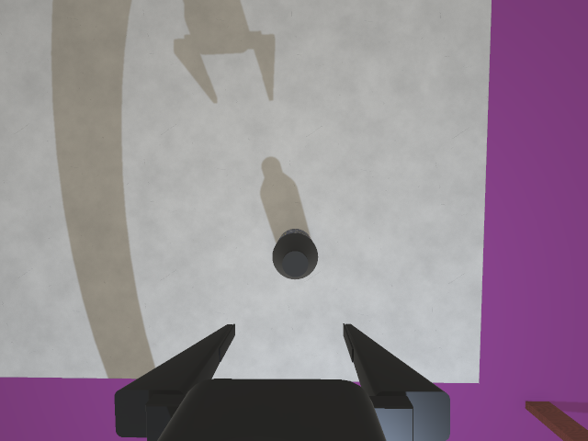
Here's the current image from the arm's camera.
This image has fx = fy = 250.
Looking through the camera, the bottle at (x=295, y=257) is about 29.1 centimeters away.
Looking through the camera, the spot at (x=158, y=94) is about 44.6 centimeters away.
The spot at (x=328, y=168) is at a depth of 44.9 centimeters.
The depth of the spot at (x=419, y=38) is 44.1 centimeters.
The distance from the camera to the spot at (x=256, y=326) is 45.7 centimeters.
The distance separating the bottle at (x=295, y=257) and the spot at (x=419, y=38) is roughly 44.6 centimeters.
